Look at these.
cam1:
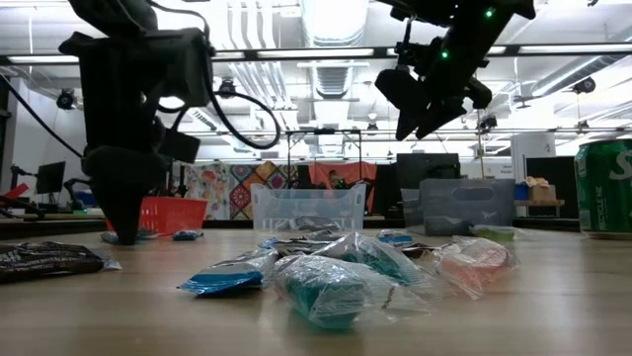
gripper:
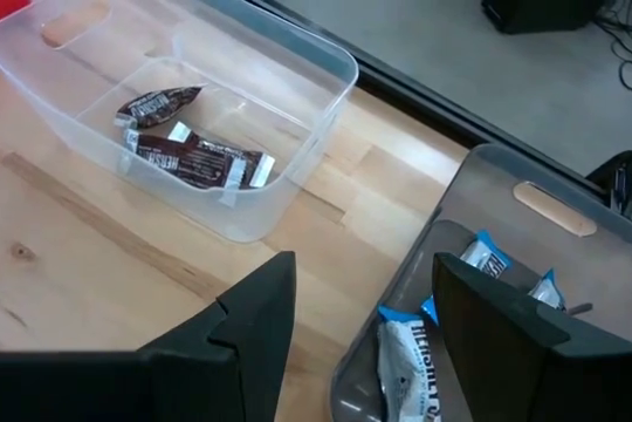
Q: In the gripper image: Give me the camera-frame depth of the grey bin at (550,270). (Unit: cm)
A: 27.4 cm
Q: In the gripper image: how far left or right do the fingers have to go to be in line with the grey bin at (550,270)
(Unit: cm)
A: right: 14.3 cm
